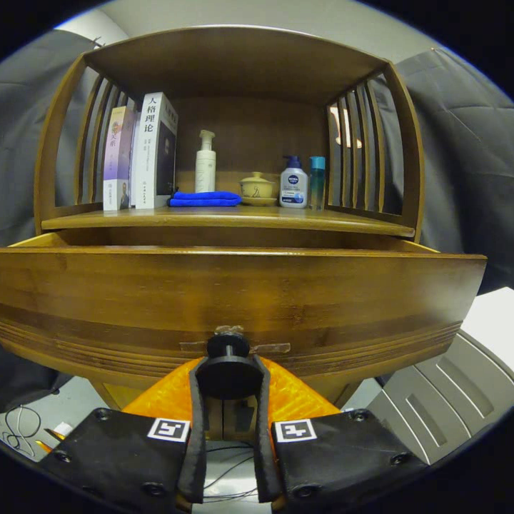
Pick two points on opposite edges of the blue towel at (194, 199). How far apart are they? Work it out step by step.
Real size ~ 13.4 cm
Endpoints: (170, 199), (240, 199)
Apparent size = 240 - 170 = 70 px
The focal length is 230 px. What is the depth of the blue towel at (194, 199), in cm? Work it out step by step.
Depth = focal length * real size / apparent size = 230 * 13.4 / 70 = 44.0 cm
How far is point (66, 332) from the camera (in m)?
0.138
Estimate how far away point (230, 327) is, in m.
0.139
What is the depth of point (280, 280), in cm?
13.0
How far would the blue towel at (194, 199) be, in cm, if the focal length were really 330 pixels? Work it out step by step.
Depth = focal length * real size / apparent size = 330 * 13.4 / 70 = 63.2 cm
